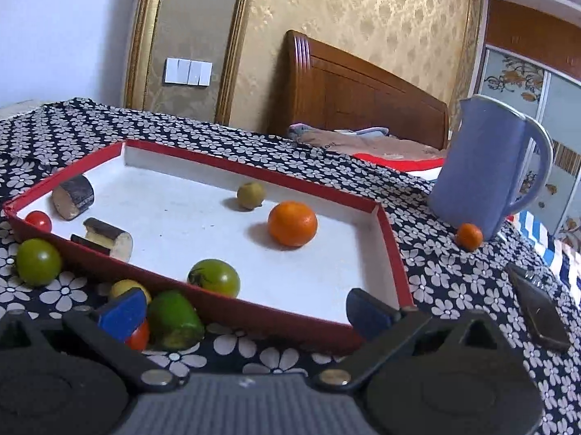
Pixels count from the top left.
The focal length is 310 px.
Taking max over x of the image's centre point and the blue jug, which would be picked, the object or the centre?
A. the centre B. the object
B. the object

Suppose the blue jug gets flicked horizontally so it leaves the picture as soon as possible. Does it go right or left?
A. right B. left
A. right

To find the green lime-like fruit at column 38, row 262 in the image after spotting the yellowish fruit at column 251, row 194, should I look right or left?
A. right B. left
B. left

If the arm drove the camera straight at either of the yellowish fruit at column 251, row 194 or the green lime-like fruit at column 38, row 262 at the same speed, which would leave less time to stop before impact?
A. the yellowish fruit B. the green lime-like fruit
B. the green lime-like fruit

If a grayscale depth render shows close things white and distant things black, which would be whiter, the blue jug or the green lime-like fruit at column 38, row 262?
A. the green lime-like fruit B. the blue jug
A. the green lime-like fruit

